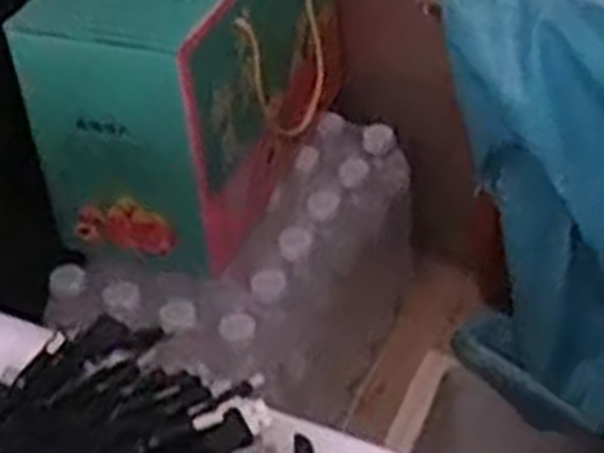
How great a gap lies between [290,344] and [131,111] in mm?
260

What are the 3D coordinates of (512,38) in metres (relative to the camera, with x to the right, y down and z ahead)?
(0.144, -0.129, 0.797)

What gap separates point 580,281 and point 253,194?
1.060ft

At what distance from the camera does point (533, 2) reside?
784 mm

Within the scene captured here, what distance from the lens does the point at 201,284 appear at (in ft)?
3.417

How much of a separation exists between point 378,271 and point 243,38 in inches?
17.44

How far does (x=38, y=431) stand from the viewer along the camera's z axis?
20.10 inches

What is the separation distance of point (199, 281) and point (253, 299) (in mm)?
50

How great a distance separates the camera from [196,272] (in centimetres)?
104.9

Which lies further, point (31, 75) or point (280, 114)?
point (280, 114)

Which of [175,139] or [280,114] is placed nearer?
[175,139]

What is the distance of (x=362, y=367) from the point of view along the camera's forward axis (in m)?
1.234

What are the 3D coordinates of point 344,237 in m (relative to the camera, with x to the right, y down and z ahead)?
(0.041, 0.010, 1.136)

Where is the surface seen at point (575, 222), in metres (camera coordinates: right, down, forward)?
(0.201, -0.003, 0.860)

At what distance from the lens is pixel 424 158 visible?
4.264ft

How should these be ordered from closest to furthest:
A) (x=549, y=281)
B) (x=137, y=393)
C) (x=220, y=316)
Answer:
(x=137, y=393), (x=549, y=281), (x=220, y=316)

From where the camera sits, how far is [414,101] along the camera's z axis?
1.262m

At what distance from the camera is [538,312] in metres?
0.916

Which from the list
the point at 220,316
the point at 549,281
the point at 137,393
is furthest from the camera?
the point at 220,316

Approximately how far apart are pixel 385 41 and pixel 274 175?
0.741 feet

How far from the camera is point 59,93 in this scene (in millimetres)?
955

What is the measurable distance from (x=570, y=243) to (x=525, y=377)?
0.394 ft

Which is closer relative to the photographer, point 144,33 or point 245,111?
point 144,33
